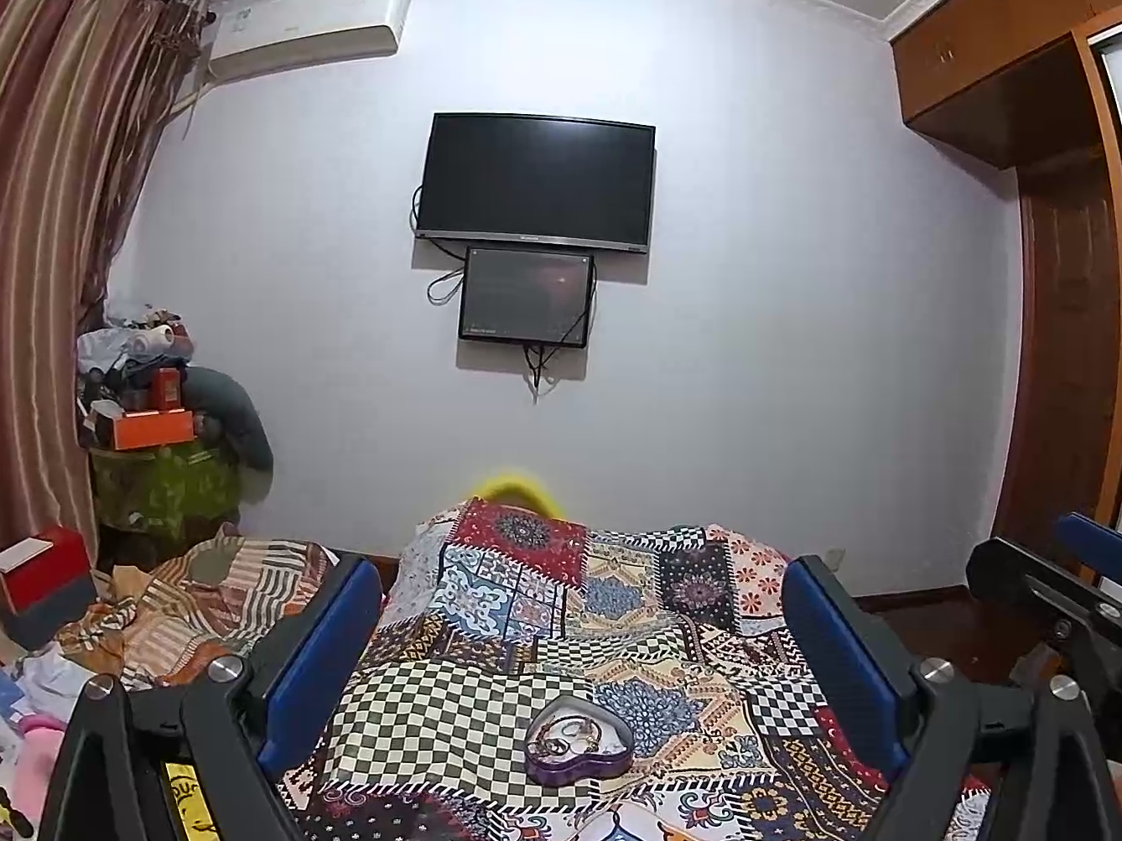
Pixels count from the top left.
Of the two, the smaller screen and the heart-shaped box, which one is farther back? Answer in a sentence. Comparing the heart-shaped box and the smaller screen, the more distant object is the smaller screen.
Would the smaller screen make it through a 0.2 metres-wide passage? (yes/no) No
Find the distance between the television and the camera. Tell me briefly. The scene depth at the television is 1.48 metres.
distance from camera to the cluttered stand? Answer in a sentence. Measured from the camera, the cluttered stand is 1.15 metres away.
